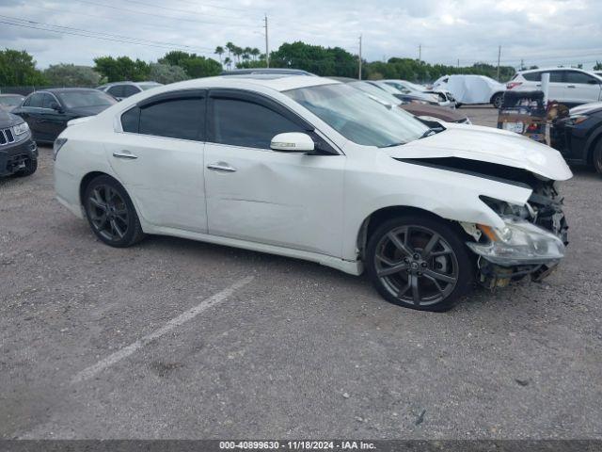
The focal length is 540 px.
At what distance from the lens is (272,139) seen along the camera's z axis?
4008 mm

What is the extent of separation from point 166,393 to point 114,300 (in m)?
1.45

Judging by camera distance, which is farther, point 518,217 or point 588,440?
point 518,217

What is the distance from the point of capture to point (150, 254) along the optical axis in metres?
5.24

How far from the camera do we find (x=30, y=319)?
398cm

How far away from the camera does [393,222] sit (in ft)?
12.5

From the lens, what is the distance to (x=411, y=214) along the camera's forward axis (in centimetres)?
379

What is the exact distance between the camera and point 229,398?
2.97 metres

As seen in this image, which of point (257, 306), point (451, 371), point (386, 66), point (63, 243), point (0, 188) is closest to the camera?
point (451, 371)

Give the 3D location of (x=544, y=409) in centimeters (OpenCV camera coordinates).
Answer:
(127, 96, 281)

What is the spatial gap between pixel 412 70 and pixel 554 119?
223 ft

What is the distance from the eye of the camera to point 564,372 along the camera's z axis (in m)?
3.12

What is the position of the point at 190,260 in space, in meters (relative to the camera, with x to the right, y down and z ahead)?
(-1.04, 0.32, 5.06)

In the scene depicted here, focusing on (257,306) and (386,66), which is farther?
(386,66)

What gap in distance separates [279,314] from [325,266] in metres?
0.96

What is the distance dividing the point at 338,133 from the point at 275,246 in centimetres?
106

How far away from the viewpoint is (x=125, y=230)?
534 centimetres

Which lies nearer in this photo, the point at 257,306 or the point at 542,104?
the point at 257,306

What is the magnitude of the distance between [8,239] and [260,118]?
3446mm

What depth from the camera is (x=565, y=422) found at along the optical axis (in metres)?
2.71

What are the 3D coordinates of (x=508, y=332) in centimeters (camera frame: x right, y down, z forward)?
(138, 71, 357)

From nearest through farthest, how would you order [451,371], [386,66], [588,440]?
[588,440], [451,371], [386,66]

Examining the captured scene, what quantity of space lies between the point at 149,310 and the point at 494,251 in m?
2.51
